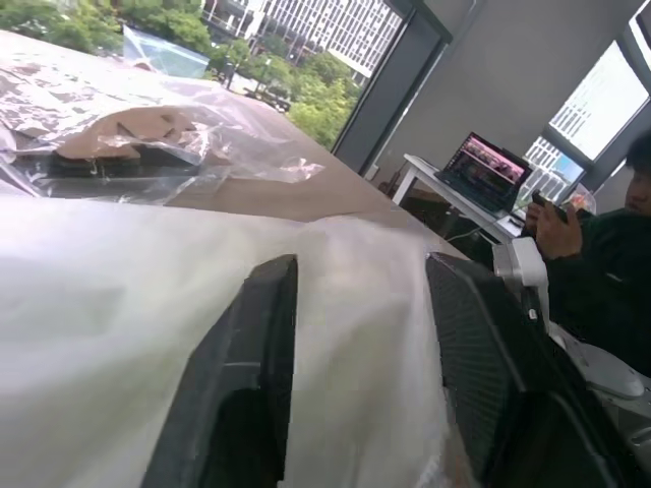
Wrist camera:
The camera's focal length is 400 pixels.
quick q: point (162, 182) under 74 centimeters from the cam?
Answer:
yes
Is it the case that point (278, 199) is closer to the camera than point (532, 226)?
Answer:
yes
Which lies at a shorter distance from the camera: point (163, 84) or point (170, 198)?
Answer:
point (170, 198)
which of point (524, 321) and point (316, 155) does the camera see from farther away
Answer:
point (316, 155)
